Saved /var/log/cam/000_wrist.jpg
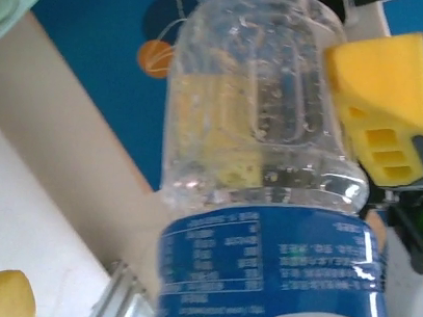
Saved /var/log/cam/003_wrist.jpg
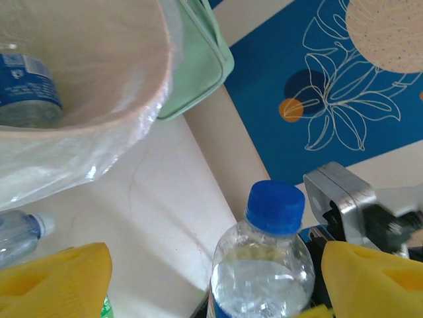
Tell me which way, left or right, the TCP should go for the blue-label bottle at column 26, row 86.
Left

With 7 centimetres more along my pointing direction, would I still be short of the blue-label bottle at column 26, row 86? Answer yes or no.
Yes

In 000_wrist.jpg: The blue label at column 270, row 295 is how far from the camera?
8.5 centimetres

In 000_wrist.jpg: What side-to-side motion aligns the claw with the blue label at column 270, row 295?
Right: 0.7 centimetres

